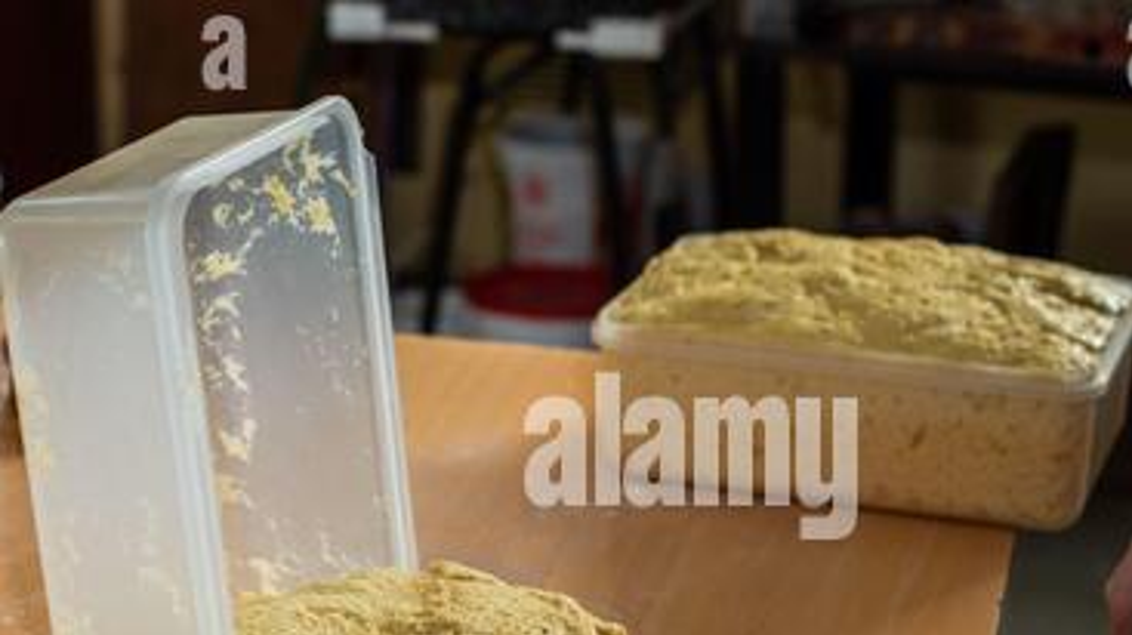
The physical length of the raw bread dough seen at (883, 297) comes to roughly 0.3 m.
The physical length of the clear plastic tub seen at (914, 417) comes to roughly 0.4 m.
A straight line from the clear plastic tub seen at (914, 417) to the raw bread dough seen at (883, 297) would be 0.1 m long.
